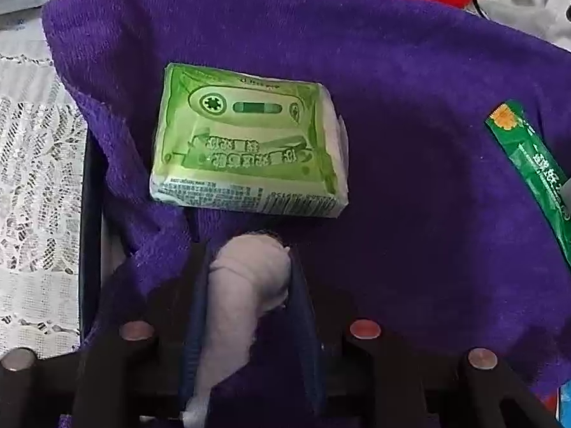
A sideways reach starts at the green tissue pack and ends at the green sachet at (537, 183). Which image direction is that, right or left?
right
If the camera image were flipped horizontally, on which side of the green sachet at (537, 183) would the green tissue pack appear, left or right?
right
